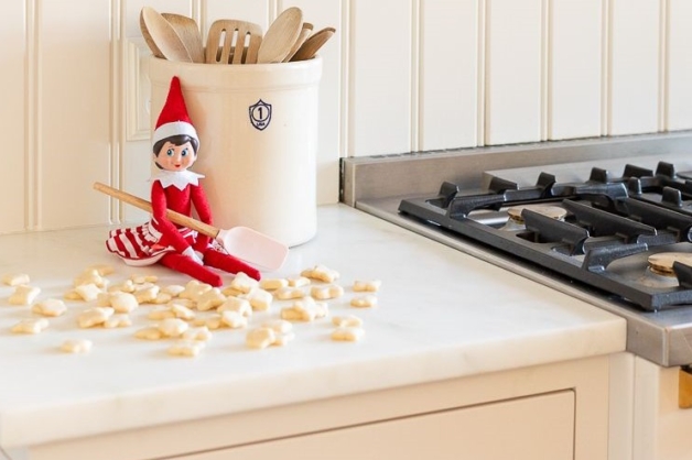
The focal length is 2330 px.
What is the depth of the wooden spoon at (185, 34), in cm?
243.5
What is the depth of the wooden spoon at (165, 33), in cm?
241.4
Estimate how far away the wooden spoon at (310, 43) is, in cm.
243.2
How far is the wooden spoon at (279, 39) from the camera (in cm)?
240.7
